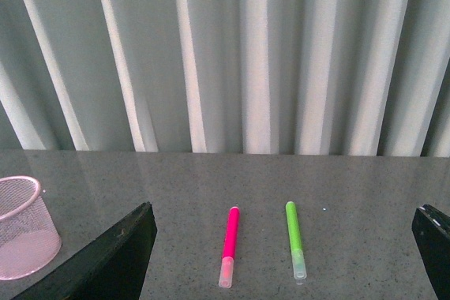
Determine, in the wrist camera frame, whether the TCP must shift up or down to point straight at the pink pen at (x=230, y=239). Down.
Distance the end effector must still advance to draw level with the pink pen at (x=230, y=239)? 0.231 metres.
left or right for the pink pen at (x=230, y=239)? Left.
